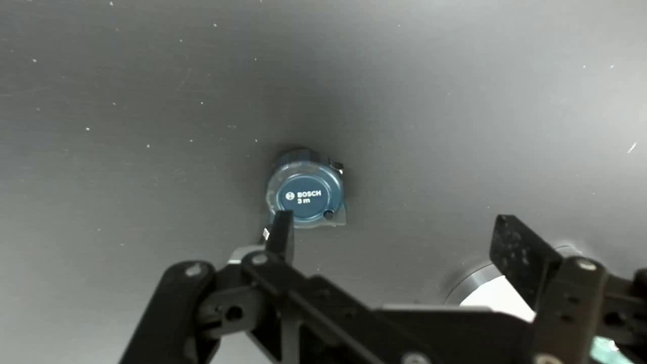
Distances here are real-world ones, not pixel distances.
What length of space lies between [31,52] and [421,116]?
28.8cm

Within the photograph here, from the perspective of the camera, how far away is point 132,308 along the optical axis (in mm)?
354

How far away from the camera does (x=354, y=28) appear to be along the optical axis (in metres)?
0.27

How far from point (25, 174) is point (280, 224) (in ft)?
0.89

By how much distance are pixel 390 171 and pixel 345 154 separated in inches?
1.62

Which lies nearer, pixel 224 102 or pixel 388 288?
pixel 224 102

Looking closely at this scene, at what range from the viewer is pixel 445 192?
32.3 centimetres

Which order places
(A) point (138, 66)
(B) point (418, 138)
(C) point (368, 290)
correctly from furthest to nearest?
(C) point (368, 290) → (B) point (418, 138) → (A) point (138, 66)

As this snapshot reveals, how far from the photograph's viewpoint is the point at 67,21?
255 millimetres

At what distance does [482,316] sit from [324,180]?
0.592 feet

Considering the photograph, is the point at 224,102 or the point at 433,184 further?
the point at 433,184

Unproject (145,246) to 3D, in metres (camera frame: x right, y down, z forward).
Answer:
(-0.158, 0.055, 0.328)

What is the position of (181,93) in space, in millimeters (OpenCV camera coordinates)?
(-107, -68, 278)

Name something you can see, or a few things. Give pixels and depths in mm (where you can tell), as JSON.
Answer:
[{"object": "measuring tape", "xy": [306, 194], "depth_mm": 272}, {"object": "plate", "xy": [491, 299]}]

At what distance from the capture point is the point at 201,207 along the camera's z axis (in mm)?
315

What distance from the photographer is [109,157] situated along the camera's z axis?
29.4 cm

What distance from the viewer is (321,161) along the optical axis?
0.891 feet

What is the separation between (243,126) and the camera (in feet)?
0.95
